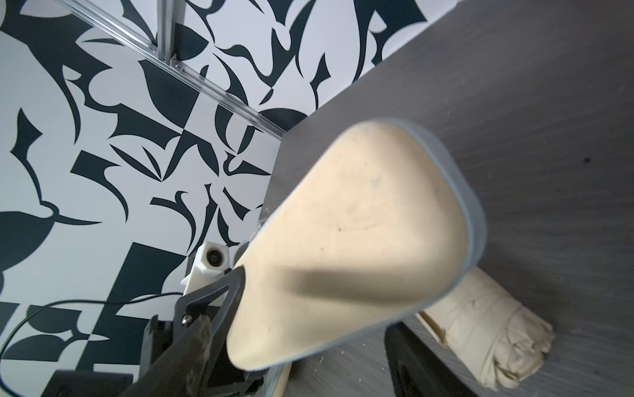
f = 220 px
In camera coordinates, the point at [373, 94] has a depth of 0.442 m.
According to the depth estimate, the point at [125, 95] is 0.589 m from the camera.
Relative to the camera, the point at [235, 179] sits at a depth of 0.731 m.
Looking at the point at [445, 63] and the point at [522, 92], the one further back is the point at [445, 63].
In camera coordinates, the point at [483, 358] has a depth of 0.144 m.
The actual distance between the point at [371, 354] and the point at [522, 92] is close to 0.302 m.
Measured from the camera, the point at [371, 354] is 0.254 m away.
